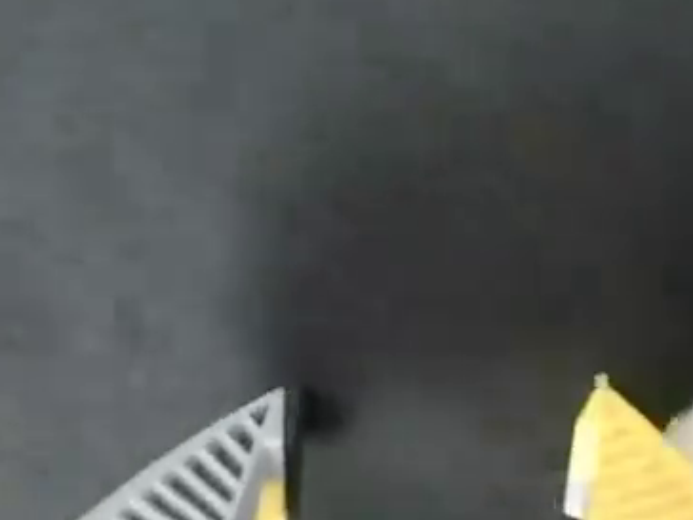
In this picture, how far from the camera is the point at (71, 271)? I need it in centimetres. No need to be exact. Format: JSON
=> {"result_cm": 11}
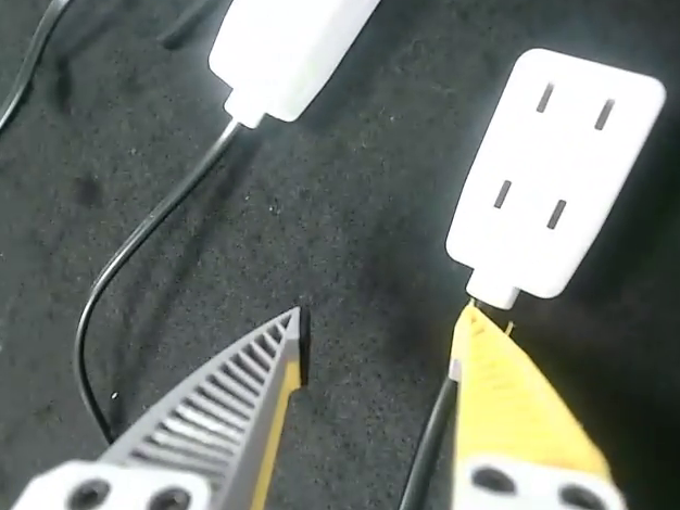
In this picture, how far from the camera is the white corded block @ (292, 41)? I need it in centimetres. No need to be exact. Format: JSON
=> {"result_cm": 13}
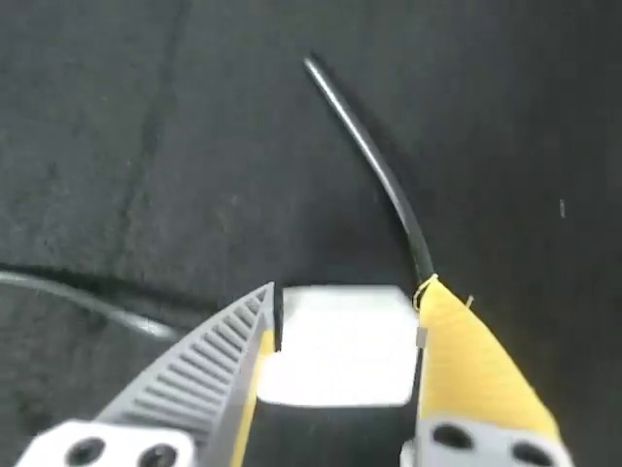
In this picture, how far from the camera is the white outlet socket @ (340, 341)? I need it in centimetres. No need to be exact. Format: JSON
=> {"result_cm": 14}
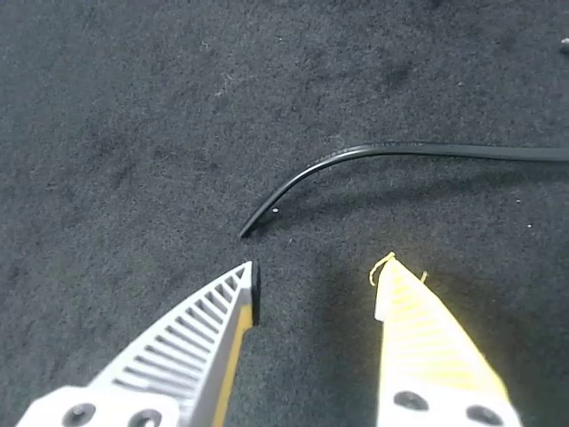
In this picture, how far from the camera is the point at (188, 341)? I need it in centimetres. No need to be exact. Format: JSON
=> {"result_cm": 10}
